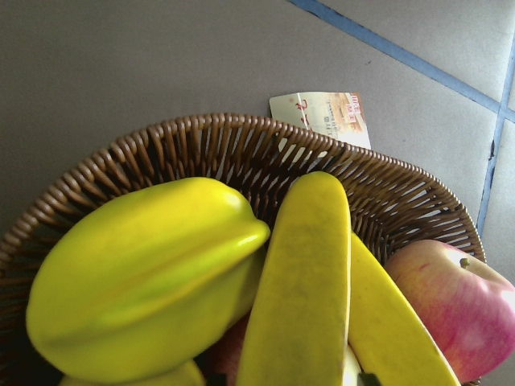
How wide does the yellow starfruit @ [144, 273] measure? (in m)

Probably around 0.069 m.

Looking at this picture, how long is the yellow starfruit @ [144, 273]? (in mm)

Roughly 98 mm at its longest.

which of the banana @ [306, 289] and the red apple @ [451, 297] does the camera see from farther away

Farther: the red apple

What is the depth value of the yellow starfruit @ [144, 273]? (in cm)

The depth is 13.1 cm.

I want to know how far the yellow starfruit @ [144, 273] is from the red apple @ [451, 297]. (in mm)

Best guess: 164 mm.

